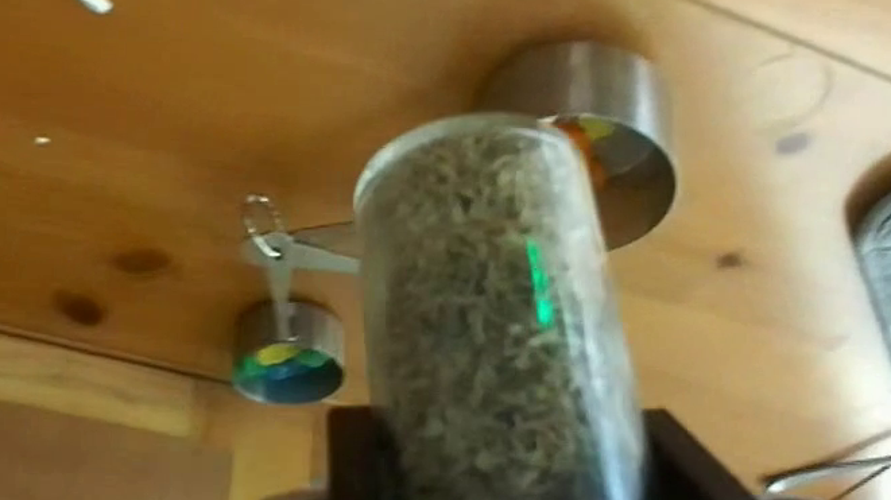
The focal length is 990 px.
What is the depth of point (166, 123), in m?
0.427
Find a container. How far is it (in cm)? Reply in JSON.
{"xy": [503, 398], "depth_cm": 14.2}
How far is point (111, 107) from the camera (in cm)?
42.1
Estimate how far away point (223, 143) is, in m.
0.436
